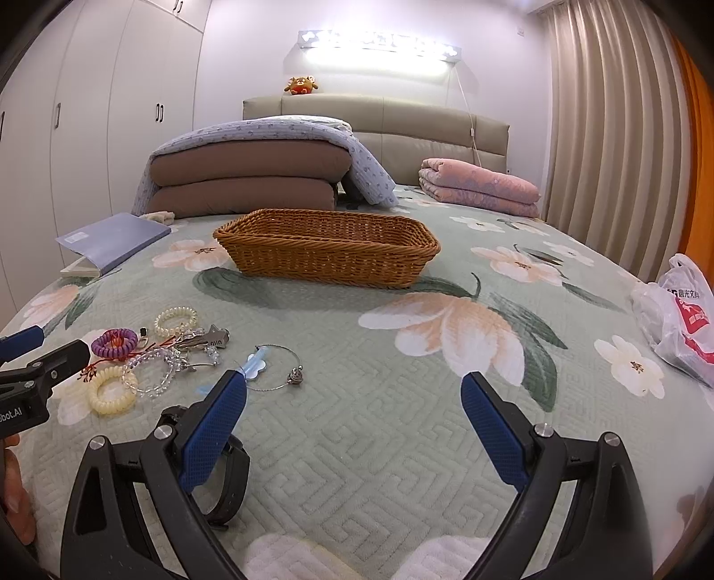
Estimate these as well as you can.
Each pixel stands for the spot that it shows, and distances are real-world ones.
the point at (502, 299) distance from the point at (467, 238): 0.33 meters.
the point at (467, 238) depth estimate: 0.63 meters.
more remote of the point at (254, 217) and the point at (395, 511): The point at (254, 217).
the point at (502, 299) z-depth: 0.35 meters.
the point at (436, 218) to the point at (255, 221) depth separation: 0.39 meters.
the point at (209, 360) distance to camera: 0.21 meters.
